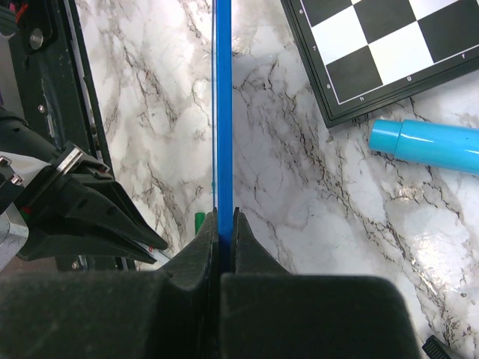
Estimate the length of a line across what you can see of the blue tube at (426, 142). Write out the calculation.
Real size: about 3.0 cm
Edge pixels: (423, 163), (429, 123)
Size in pixels = sqrt((429 - 423)^2 + (163 - 123)^2) = 40 px
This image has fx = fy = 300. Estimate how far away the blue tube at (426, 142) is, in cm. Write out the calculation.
Depth = focal length * real size / size in pixels = 300 * 3.0 / 40 = 22.5 cm
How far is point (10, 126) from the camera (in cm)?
20.1
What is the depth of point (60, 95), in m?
0.423
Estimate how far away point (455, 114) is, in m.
0.228
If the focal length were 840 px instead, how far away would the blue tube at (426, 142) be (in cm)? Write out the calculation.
Depth = focal length * real size / size in pixels = 840 * 3.0 / 40 = 63.0 cm
